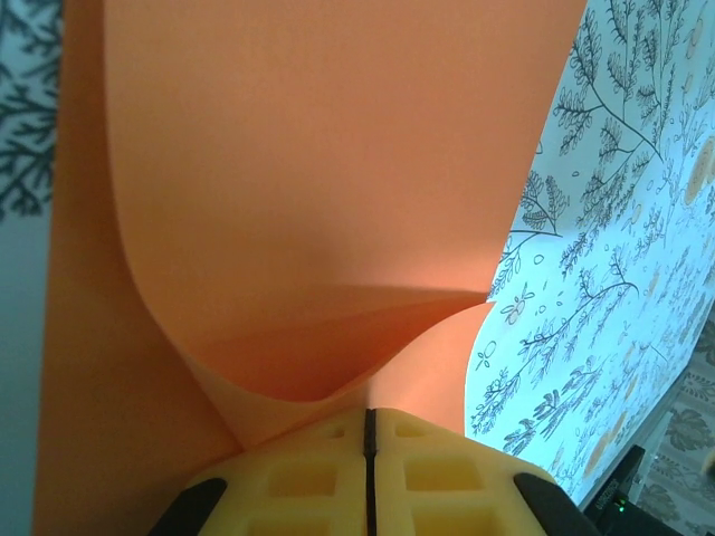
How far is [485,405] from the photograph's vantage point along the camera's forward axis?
13.9 centimetres

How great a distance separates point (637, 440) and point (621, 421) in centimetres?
15.2

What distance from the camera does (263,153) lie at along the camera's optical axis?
0.193 feet

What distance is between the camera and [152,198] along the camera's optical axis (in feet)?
0.166

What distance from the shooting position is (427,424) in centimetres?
8.0

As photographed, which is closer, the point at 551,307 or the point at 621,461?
the point at 551,307

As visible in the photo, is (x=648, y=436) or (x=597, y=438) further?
(x=648, y=436)

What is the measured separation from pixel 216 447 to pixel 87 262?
0.037 meters

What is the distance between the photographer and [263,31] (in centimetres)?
5.3

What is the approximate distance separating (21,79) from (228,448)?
5.8cm

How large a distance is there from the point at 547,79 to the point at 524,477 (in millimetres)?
86

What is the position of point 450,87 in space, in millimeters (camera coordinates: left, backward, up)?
(-16, -80, 33)

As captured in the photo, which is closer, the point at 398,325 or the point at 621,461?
the point at 398,325

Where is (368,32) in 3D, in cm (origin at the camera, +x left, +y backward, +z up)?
(-0.1, -6.4, 3.5)

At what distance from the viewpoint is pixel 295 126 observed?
0.061m

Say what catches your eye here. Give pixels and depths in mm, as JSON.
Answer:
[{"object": "sheet", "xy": [314, 169], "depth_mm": 66}]

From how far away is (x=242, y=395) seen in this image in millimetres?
69

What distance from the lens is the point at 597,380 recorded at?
0.776ft
